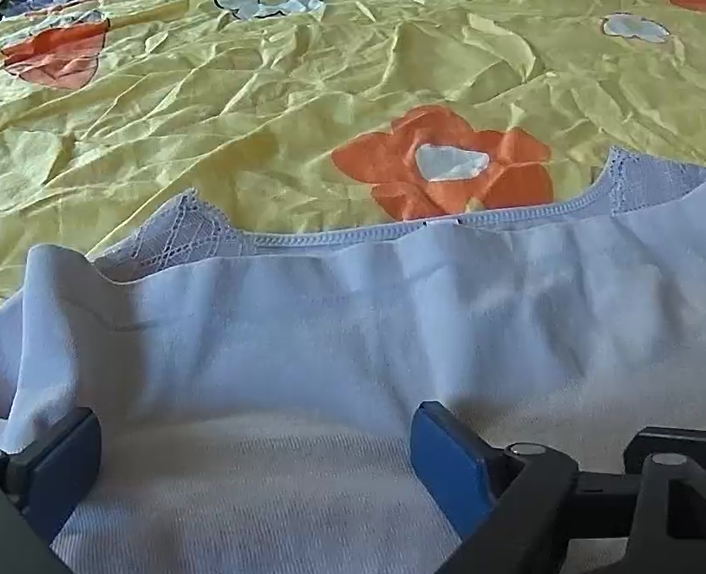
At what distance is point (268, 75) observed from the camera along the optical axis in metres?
0.360

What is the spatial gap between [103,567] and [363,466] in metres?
0.064

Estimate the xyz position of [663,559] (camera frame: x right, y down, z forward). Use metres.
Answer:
(0.038, 0.032, 0.067)

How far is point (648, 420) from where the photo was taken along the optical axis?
0.160m

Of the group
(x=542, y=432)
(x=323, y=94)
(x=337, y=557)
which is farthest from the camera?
(x=323, y=94)

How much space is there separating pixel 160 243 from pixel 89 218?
0.170 feet

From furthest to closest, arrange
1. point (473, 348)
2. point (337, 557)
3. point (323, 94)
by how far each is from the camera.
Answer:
1. point (323, 94)
2. point (473, 348)
3. point (337, 557)

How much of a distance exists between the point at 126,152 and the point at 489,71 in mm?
209

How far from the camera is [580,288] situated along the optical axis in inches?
8.19

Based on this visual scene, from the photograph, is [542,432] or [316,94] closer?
[542,432]

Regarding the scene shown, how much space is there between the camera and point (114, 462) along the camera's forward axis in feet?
0.492

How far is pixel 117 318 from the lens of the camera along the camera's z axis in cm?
18.4

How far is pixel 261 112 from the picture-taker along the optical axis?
1.073 ft

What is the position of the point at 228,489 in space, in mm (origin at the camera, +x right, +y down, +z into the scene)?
(-28, 47, 144)

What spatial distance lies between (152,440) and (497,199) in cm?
16.1

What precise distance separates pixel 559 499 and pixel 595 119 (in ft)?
0.897

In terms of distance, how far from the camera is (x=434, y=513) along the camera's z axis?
0.141m

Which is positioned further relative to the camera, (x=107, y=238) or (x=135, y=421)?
(x=107, y=238)

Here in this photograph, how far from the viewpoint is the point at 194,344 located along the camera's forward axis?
181 millimetres

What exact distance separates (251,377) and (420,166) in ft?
0.449

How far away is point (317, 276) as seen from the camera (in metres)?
0.208

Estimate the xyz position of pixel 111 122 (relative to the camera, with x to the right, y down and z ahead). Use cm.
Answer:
(-12.8, -8.8, 32.3)

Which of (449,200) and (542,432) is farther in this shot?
(449,200)
